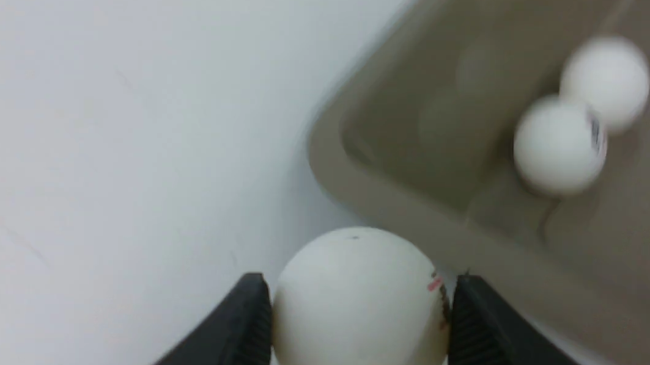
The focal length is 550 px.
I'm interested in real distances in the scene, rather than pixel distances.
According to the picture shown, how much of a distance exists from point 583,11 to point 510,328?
10.14 inches

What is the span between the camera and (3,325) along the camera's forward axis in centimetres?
16.0

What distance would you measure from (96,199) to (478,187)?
18.2cm

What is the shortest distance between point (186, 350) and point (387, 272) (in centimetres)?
3.7

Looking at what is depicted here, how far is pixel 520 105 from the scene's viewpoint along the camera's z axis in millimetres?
279

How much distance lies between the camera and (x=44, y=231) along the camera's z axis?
15.8 centimetres

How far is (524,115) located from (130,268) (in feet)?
0.677

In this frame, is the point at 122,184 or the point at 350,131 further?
the point at 350,131

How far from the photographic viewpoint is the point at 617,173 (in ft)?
0.879

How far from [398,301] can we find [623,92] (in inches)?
8.11

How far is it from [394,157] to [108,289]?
114 mm

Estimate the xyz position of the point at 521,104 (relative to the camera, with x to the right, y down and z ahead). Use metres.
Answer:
(0.101, -0.040, 0.279)

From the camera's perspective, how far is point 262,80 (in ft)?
0.631

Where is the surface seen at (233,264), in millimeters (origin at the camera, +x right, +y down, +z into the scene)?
(-35, 32, 215)

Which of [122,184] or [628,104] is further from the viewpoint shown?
[628,104]

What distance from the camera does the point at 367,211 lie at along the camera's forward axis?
18.8cm

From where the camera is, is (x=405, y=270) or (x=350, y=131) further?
(x=350, y=131)

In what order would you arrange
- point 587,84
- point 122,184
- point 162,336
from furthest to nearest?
point 587,84 → point 162,336 → point 122,184

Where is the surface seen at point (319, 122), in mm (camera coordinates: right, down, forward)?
(-2, -23, 208)

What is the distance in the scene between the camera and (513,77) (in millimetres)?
265

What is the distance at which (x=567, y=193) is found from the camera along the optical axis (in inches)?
9.80

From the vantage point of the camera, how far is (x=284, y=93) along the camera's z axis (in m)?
0.200

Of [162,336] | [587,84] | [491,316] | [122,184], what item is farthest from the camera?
[587,84]
